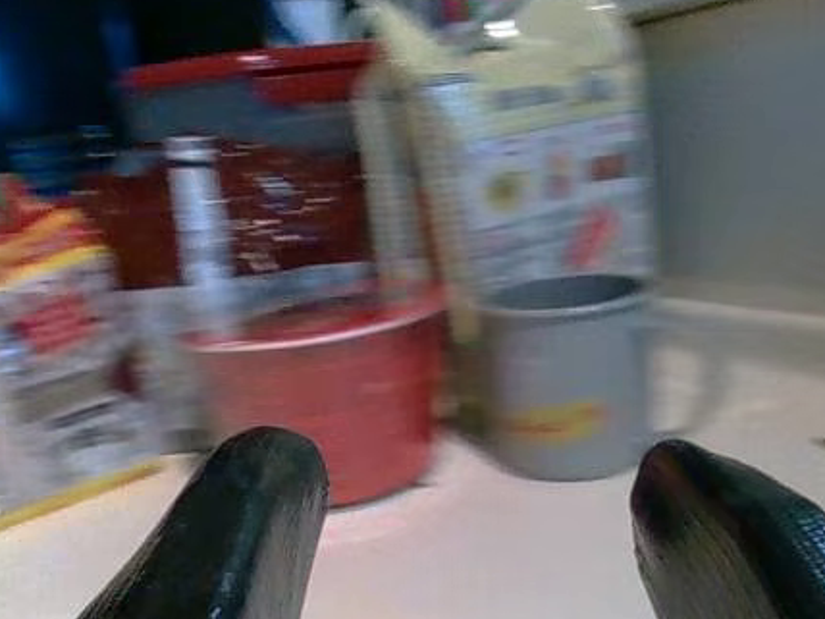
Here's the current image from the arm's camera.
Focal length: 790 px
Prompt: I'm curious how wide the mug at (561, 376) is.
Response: 7.6cm

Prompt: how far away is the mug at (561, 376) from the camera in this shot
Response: 33.9cm

